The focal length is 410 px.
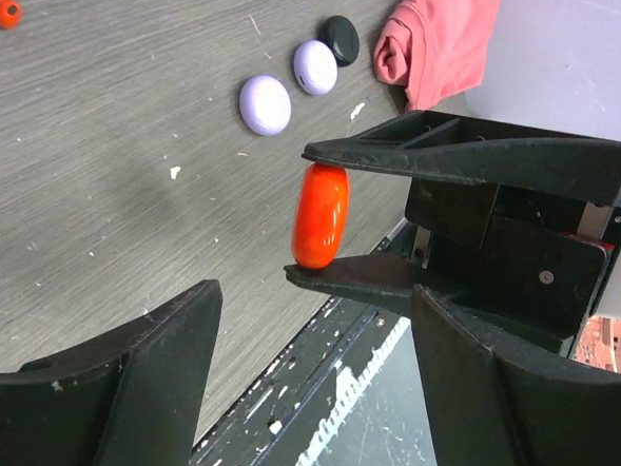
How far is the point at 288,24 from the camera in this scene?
389mm

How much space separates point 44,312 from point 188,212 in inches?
4.56

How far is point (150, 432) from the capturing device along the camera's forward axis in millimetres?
88

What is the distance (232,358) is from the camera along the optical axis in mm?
352

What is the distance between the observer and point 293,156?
1.304 ft

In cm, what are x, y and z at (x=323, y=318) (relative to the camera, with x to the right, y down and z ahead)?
(1.4, 9.0, 43.1)

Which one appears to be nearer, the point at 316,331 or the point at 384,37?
the point at 316,331

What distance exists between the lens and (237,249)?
354 millimetres

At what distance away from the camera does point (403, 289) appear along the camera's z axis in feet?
0.61

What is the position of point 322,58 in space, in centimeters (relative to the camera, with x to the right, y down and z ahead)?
(1.1, -16.4, 39.2)

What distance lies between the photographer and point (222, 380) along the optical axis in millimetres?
345

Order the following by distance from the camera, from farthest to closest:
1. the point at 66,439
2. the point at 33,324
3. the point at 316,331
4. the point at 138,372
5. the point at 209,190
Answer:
the point at 316,331 > the point at 209,190 > the point at 33,324 > the point at 138,372 > the point at 66,439

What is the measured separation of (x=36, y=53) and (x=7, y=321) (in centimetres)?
15.8

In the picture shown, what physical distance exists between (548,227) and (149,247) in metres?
0.25

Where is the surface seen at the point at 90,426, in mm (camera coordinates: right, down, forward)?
(-35, 31, 65)

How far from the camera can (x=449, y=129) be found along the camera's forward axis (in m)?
0.19

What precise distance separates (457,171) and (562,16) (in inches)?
22.40

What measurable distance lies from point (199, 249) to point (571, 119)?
60.8 cm

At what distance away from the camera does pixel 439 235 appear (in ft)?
0.74

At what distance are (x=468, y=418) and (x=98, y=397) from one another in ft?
0.25

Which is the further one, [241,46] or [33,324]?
[241,46]

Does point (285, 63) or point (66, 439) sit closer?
point (66, 439)

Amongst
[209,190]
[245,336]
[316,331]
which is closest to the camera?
[209,190]
